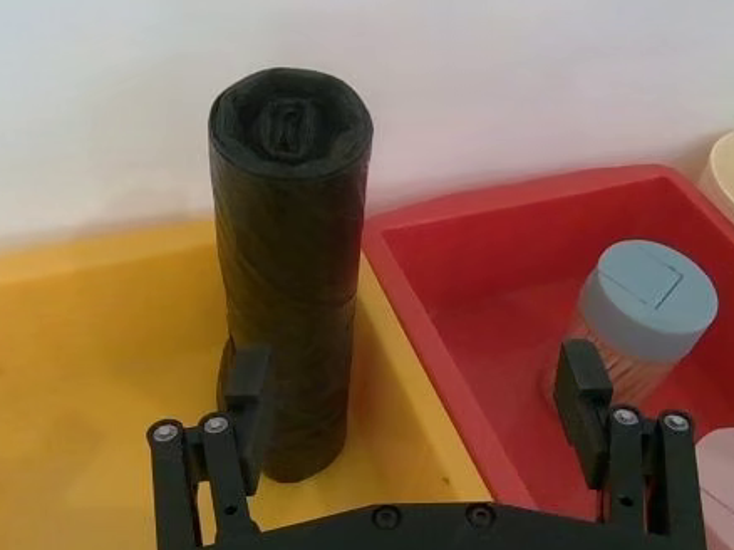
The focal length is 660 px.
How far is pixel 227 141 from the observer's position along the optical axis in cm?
17.2

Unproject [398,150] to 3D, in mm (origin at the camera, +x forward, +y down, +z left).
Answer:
(286, -53, -14)

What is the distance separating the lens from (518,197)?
0.326m

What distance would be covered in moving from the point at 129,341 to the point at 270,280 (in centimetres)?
12.9

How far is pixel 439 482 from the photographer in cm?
22.2

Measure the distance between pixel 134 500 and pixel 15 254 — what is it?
106 millimetres

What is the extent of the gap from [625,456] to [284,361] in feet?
0.373

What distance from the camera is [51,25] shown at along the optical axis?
200 mm

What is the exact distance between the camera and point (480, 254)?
0.335 metres

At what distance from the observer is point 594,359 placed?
0.539ft

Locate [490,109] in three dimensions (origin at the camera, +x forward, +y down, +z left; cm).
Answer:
(29.1, -7.2, -5.4)

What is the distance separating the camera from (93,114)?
0.728ft

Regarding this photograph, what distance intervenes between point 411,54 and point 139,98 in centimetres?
10.1

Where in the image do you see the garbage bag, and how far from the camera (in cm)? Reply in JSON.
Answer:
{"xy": [289, 269], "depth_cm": 18.7}

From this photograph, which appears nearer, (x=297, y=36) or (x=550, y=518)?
(x=550, y=518)

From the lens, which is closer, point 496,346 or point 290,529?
point 290,529

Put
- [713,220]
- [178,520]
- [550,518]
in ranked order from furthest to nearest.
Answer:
[713,220]
[178,520]
[550,518]

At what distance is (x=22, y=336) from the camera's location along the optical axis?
0.269 m
